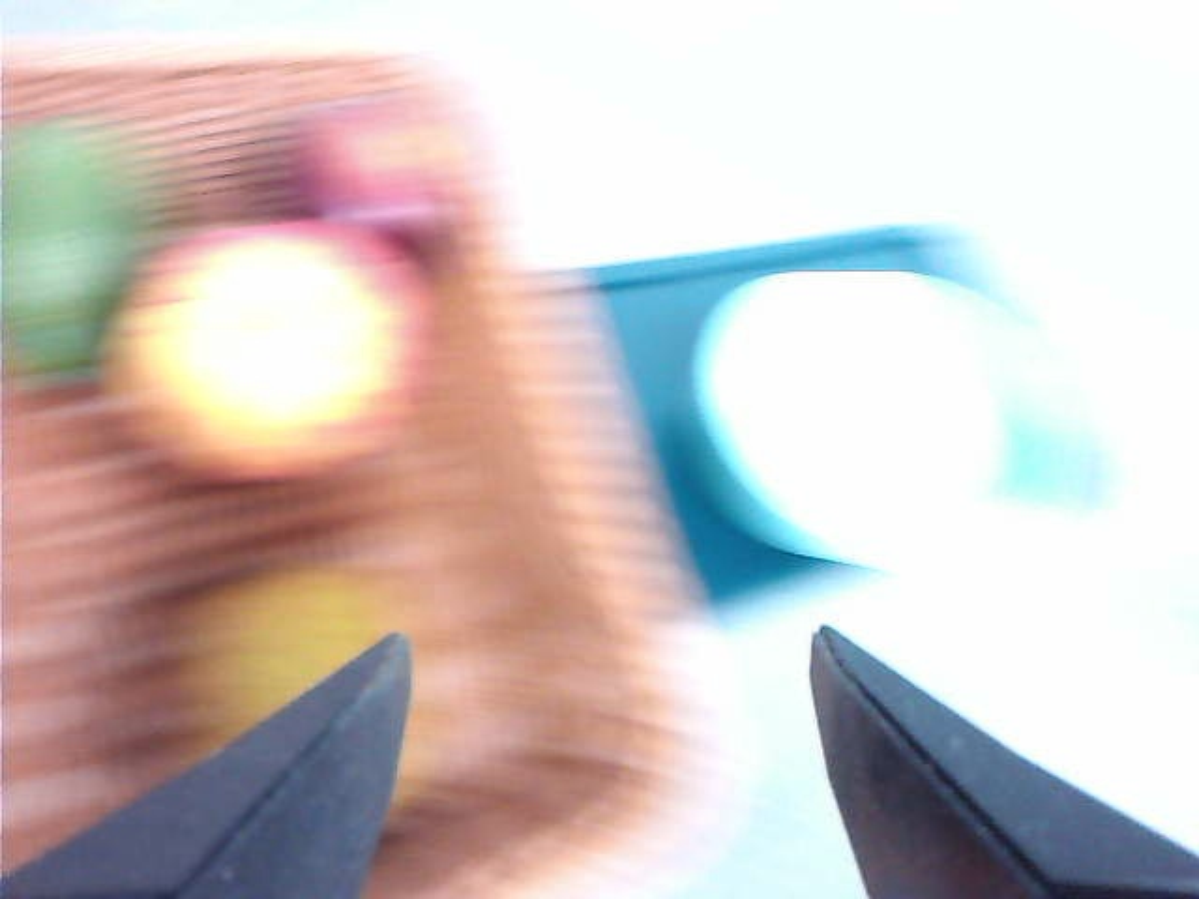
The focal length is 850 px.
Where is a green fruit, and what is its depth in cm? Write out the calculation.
Position in the image: (72, 206)
Edge pixels: (72, 126), (72, 371)
Size in pixels = 371 - 126 = 245 px
True size ~ 7.1 cm
Depth = focal length * true size / size in pixels = 850 * 7.1 / 245 = 24.6 cm
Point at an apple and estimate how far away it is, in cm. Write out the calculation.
Position in the image: (265, 345)
Edge pixels: (267, 225), (267, 478)
Size in pixels = 478 - 225 = 253 px
True size ~ 7.3 cm
Depth = focal length * true size / size in pixels = 850 * 7.3 / 253 = 24.5 cm
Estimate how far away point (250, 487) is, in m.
0.279
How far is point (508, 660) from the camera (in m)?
0.283
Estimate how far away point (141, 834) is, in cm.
7.5
